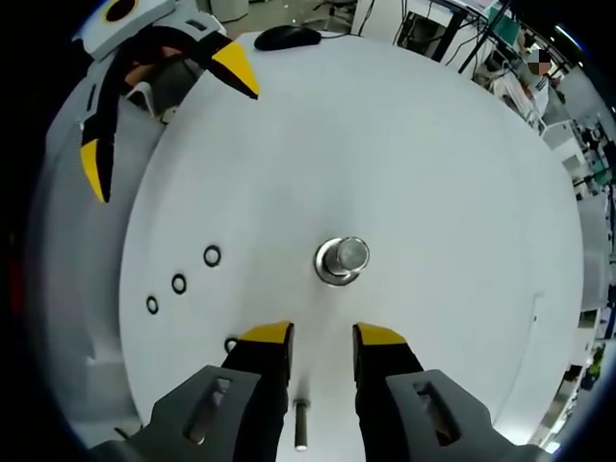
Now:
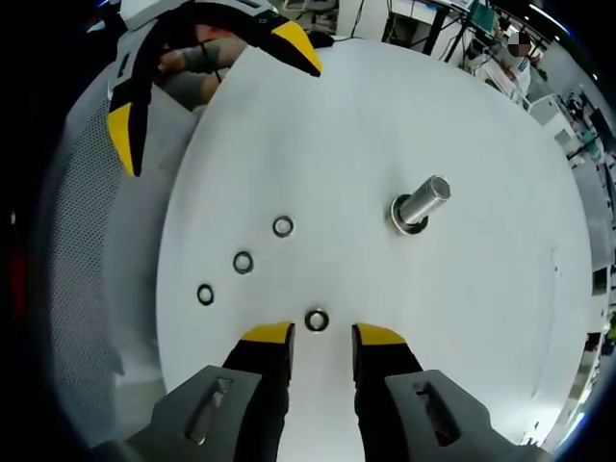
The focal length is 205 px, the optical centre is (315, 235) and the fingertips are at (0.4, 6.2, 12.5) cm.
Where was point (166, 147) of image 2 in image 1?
[134, 153]
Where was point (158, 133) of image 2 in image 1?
[128, 142]
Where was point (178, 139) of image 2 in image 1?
[145, 146]
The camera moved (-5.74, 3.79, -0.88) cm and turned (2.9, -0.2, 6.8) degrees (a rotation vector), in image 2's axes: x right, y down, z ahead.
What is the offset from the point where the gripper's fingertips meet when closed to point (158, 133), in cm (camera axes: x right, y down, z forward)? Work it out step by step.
Same point in image 1: (128, 142)
Lens distortion: too large to triangulate
Depth ≈ 15.6 cm
Right of the camera ≈ -17.6 cm
Down from the camera ≈ -11.4 cm
Offset = (right, down, depth) - fingertips = (-17.6, -11.4, 15.6) - (0.4, 6.2, 12.5) = (-18.0, -17.6, 3.1) cm
Would the fingertips close on that exact spot? no
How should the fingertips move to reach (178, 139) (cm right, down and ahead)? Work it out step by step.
Same point in image 1: (145, 146)
Lens distortion: noticeable, but triangulation still works here
Without the rotation = (145, 146) rotated by (-2.9, 0.2, -6.8) degrees = (141, 178)
Disparity in y = 178 - 139 = 39 px
Pixels from centre = 178 - 235 = -57 px
Depth = (focal length × move down - pixels from centre × move ahead) / disparity = (205 × 3.79 - (-57) × (-0.88)) / 39 = (776.95 - 50.16) / 39 = 726.79 / 39 = 18.6 cm
Right of the camera ≈ -16.6 cm
Down from the camera ≈ -11.7 cm
Offset = (right, down, depth) - fingertips = (-16.6, -11.7, 18.6) - (0.4, 6.2, 12.5) = (-17.0, -17.9, 6.1) cm
Would the fingertips close on that exact spot? no
